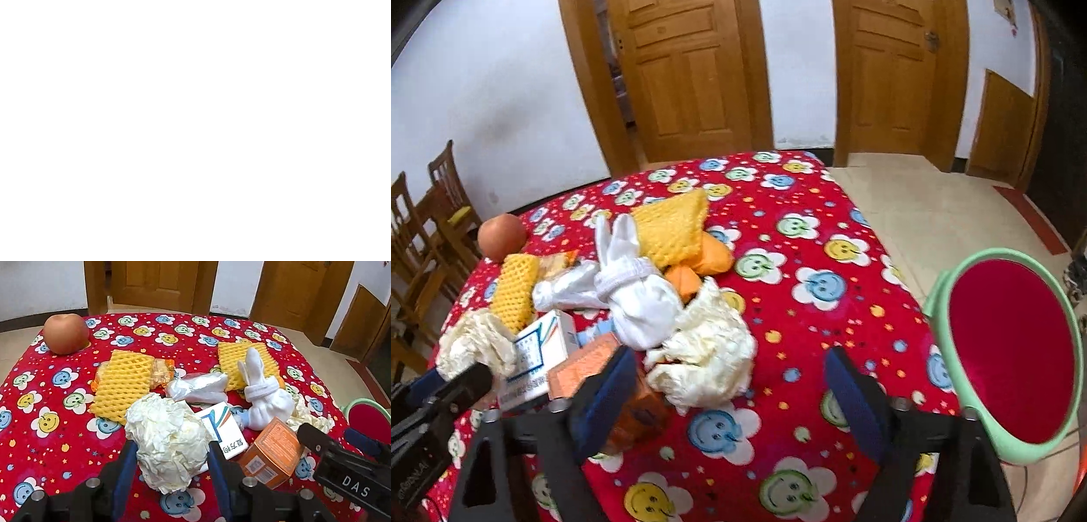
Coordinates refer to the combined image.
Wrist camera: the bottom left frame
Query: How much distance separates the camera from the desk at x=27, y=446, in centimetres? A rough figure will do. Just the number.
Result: 16
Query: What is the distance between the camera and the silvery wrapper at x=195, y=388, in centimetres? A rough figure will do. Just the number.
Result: 20
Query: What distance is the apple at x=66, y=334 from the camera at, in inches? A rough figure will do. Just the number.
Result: 10
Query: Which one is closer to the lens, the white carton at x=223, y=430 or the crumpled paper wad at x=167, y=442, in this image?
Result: crumpled paper wad
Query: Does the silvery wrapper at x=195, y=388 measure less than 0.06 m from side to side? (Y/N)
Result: Y
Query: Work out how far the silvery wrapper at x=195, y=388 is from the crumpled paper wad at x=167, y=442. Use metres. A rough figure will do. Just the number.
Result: 0.11
